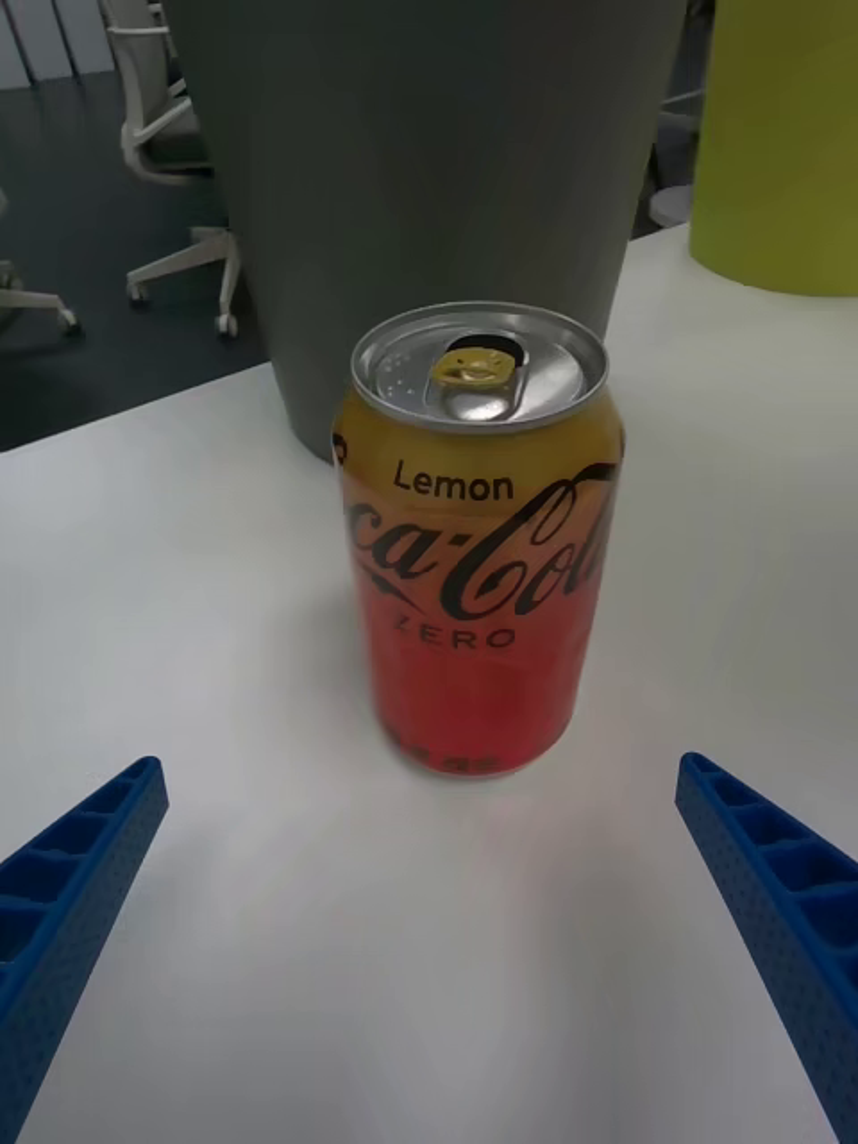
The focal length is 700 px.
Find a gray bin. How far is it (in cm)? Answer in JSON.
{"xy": [431, 161], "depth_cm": 21.6}
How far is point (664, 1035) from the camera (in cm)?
15.9
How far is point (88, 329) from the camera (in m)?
2.092
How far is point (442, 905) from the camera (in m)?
0.182
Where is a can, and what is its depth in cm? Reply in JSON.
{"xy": [479, 556], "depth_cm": 14.1}
